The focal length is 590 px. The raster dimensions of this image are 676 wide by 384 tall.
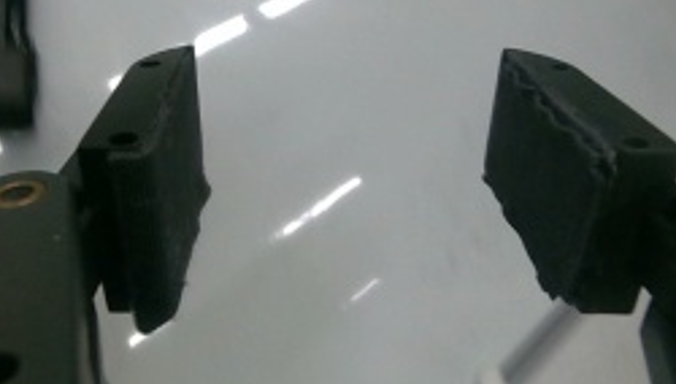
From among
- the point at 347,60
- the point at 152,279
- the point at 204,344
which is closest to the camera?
the point at 152,279

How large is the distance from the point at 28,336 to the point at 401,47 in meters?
0.202

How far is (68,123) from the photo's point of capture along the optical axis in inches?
6.75

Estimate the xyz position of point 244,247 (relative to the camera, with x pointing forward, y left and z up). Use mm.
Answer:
(198, 32, -18)

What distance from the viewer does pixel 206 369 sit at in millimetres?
189

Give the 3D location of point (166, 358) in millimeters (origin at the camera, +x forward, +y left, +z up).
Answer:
(183, 53, -51)

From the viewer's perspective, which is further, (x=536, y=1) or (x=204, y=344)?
(x=536, y=1)

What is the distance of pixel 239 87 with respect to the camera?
0.657 feet

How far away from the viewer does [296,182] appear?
0.209 metres

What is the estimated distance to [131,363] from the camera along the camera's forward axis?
0.581 feet

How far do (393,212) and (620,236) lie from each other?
0.470 ft

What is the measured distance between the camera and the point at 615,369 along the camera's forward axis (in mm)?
291

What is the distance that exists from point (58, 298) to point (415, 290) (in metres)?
0.182

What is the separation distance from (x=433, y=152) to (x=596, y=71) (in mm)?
117

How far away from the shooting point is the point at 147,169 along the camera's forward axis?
0.078m

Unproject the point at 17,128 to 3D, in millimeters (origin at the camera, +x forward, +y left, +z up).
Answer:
(164, 93, 18)

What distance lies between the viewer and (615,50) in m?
0.307

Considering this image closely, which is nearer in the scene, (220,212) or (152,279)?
(152,279)

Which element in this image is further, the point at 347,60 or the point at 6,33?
the point at 347,60

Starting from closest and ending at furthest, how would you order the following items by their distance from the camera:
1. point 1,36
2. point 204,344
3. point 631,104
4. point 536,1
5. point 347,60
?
1. point 1,36
2. point 204,344
3. point 347,60
4. point 536,1
5. point 631,104

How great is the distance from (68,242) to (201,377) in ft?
0.430

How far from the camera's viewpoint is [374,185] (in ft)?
0.740
